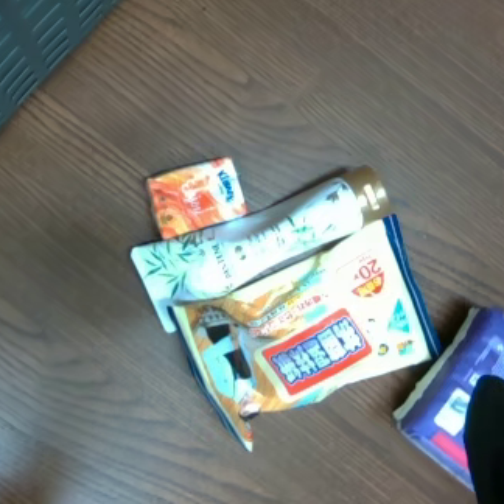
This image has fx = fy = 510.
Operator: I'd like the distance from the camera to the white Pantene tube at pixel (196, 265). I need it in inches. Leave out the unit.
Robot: 16.2
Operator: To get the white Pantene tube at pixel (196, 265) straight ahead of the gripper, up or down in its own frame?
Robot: down
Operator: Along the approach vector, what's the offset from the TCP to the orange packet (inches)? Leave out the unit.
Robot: 12.4
